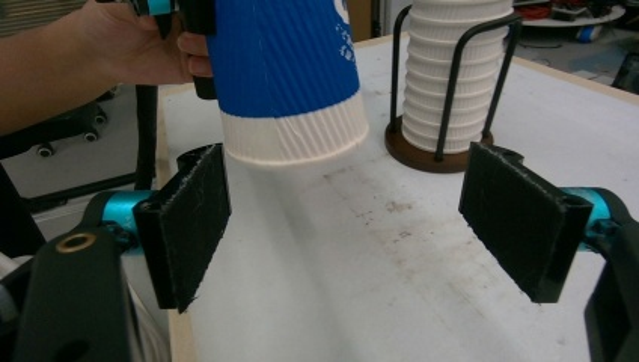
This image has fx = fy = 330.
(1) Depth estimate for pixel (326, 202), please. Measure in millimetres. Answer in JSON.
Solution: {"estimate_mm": 288}
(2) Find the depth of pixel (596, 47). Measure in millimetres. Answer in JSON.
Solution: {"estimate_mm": 2244}
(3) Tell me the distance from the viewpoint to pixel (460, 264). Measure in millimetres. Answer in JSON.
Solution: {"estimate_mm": 227}
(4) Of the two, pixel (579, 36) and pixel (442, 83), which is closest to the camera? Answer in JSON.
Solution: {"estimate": "pixel (442, 83)"}
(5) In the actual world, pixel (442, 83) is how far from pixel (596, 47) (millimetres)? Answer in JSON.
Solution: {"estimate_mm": 2804}
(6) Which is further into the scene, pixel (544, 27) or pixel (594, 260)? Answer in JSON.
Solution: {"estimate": "pixel (544, 27)"}
